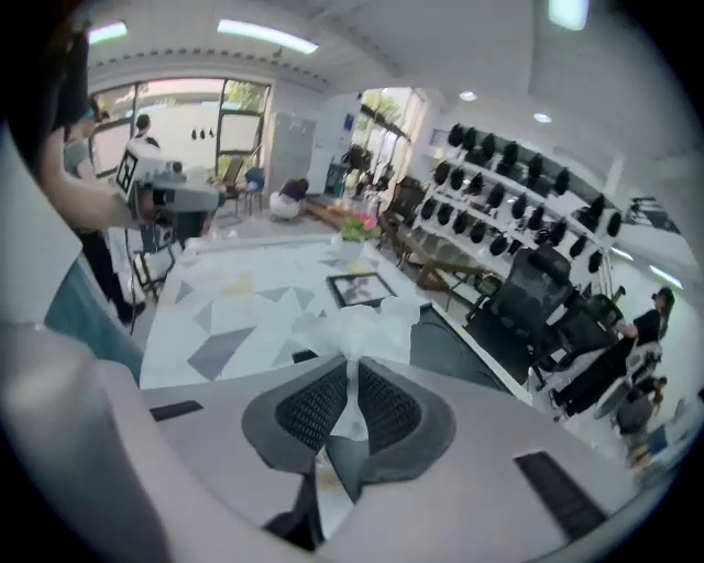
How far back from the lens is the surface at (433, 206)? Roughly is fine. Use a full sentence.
In this image, the depth of the surface at (433, 206) is roughly 1.6 m.

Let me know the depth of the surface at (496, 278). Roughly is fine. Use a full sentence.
The distance from the camera to the surface at (496, 278) comes out to 1.7 m.

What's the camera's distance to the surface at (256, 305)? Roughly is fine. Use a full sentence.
The z-distance from the camera to the surface at (256, 305) is 0.3 m.

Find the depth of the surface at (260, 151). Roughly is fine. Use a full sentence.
Judging by eye, the surface at (260, 151) is 3.0 m from the camera.

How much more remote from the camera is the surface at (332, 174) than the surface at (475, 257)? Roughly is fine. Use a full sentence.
Along the optical axis, the surface at (332, 174) lies beyond the surface at (475, 257) by 2.8 m.

